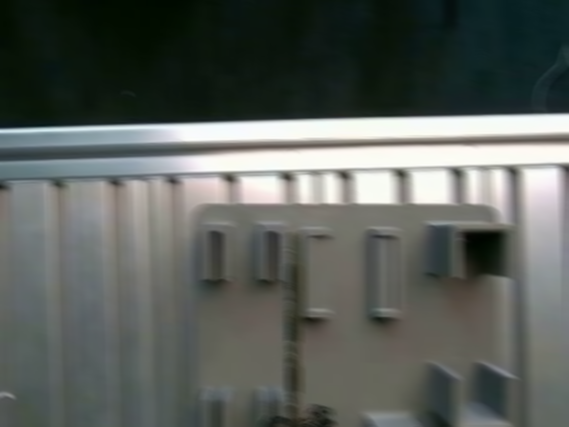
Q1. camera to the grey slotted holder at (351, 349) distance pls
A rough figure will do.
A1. 34 cm.

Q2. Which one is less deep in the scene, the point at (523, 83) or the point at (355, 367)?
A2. The point at (355, 367).

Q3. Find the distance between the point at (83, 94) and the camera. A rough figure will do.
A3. 115 cm.

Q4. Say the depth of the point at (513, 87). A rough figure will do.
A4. 123 cm.

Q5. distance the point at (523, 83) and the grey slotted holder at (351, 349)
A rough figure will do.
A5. 111 cm.

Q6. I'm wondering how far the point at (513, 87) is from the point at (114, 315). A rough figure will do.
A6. 117 cm.

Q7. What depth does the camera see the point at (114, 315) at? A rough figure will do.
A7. 34 cm.

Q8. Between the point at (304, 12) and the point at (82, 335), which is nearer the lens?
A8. The point at (82, 335).

